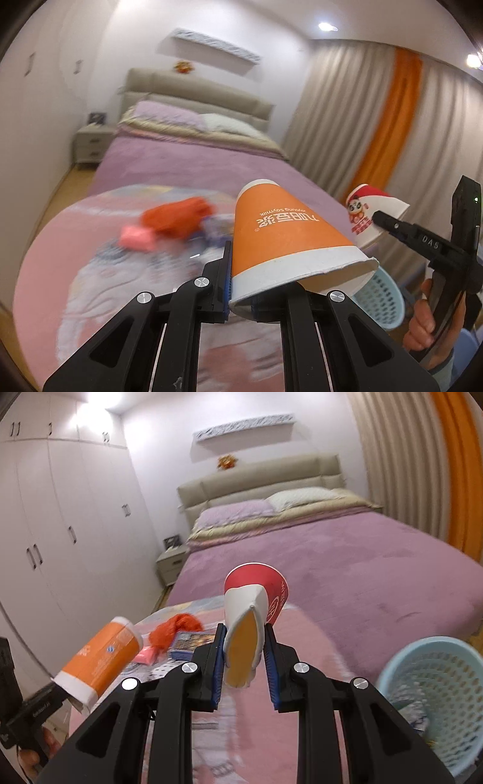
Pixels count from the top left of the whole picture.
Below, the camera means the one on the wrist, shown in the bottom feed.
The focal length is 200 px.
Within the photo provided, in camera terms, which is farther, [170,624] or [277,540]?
[277,540]

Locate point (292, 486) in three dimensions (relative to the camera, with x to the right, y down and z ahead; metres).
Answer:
(0.533, -1.066, 1.834)

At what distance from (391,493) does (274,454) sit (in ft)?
4.61

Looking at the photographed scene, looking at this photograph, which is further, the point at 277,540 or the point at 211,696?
the point at 277,540

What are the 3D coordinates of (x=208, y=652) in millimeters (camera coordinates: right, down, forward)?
(-17, 33, 95)

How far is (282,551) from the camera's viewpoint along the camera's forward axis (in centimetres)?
111.7

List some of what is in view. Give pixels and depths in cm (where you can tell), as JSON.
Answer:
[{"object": "nightstand", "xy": [171, 564], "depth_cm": 209.3}, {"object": "light blue mesh basket", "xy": [444, 699]}, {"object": "orange plastic bag", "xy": [164, 633], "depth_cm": 34.6}, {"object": "blue printed wrapper", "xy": [190, 644]}, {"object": "purple cover", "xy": [342, 568], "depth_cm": 80.2}]

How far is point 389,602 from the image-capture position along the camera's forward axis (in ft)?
1.75

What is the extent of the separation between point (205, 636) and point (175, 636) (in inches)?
2.21

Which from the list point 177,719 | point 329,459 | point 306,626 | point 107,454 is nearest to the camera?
point 177,719

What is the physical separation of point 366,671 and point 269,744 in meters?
0.34

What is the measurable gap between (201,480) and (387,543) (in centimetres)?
182.5

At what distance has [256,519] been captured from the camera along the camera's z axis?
152.0 centimetres

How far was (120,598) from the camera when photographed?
139.3 centimetres

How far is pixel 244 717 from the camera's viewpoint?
226 mm

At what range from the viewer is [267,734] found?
19.6 cm

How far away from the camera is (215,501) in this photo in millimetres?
1916

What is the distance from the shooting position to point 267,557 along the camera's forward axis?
3.590 feet
